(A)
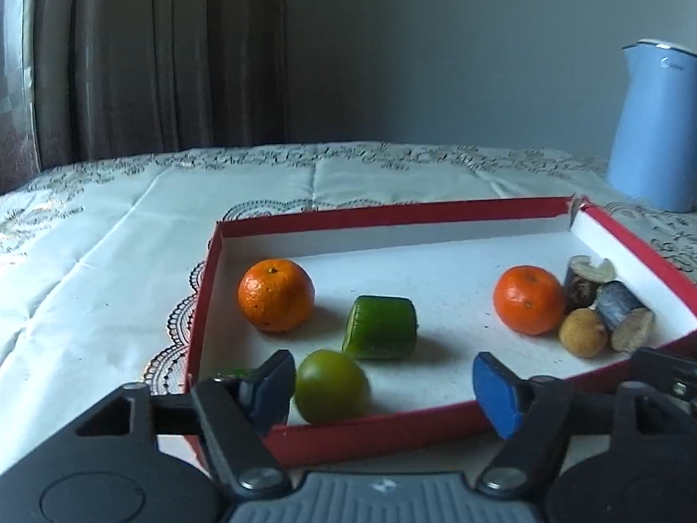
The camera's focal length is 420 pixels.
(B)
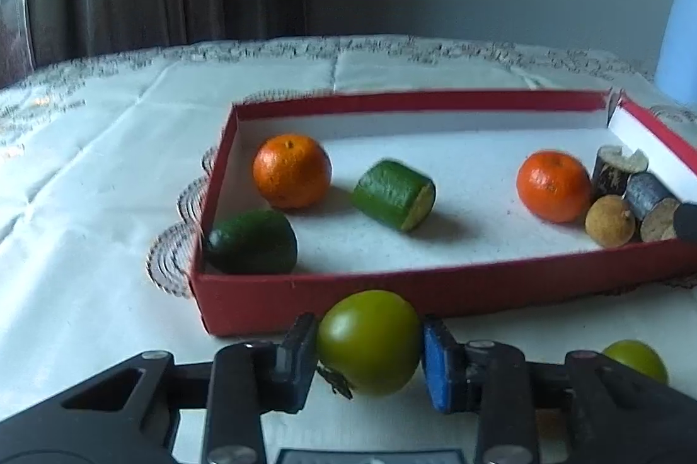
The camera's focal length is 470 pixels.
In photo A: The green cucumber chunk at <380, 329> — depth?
0.203 m.
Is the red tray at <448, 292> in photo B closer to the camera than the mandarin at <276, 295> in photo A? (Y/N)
Y.
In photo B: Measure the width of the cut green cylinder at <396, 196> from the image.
0.039 m.
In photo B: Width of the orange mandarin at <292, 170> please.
0.042 m.
